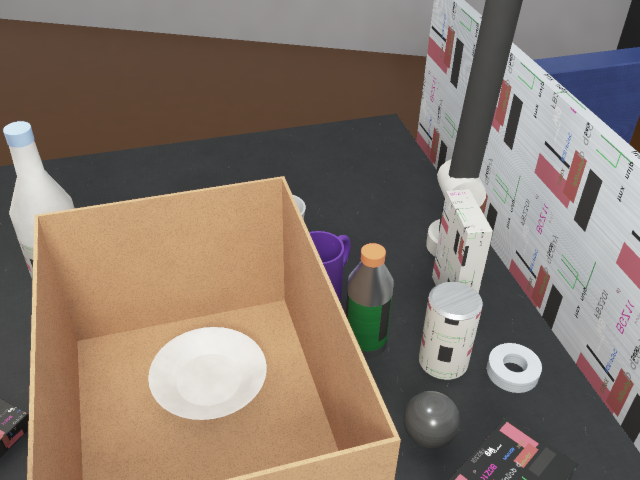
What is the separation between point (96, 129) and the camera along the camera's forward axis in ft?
9.053

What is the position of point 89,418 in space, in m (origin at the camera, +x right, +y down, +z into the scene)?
(-0.283, 0.220, 0.850)

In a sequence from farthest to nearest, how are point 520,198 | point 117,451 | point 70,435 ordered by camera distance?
point 520,198 → point 117,451 → point 70,435

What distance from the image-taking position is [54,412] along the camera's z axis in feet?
2.268

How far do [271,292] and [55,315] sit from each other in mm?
305

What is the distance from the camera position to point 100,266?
0.877 meters

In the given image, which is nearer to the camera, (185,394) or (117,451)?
(117,451)

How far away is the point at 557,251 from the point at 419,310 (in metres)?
0.232

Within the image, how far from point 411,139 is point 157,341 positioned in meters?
0.668

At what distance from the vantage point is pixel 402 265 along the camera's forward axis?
107.9cm

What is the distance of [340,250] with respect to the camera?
3.216ft

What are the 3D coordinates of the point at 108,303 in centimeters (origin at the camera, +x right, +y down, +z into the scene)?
(-28.1, 8.4, 91.9)

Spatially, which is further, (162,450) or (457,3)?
(457,3)

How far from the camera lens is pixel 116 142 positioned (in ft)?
8.823

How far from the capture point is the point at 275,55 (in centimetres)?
329.3

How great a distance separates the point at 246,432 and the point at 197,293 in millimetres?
212

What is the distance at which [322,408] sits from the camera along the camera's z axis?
2.846ft
